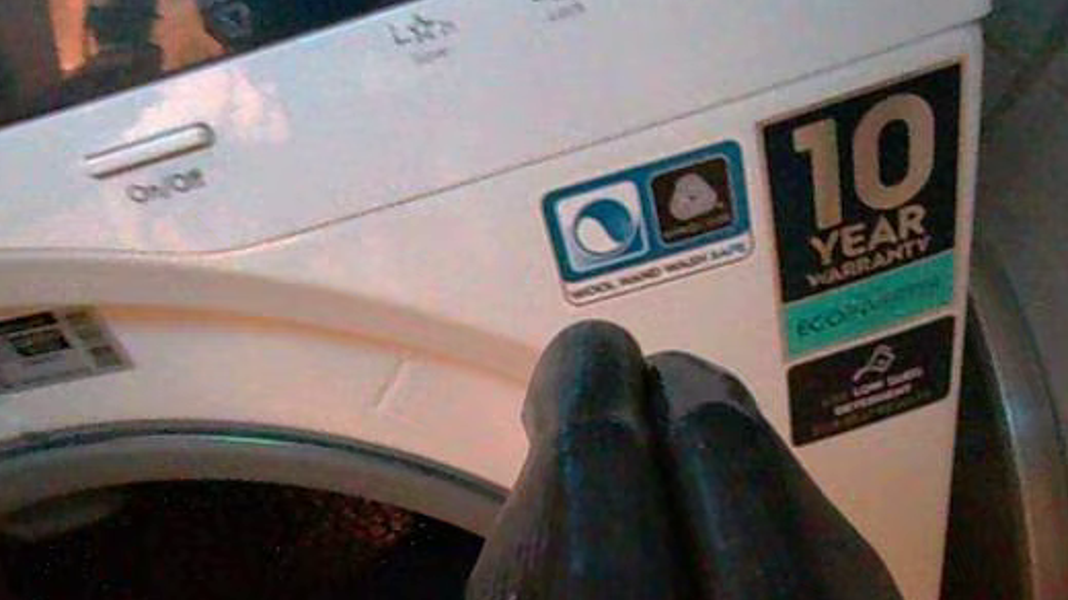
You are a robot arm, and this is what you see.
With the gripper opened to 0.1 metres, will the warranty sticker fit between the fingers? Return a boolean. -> true
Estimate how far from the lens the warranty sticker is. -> It's 0.205 metres away.
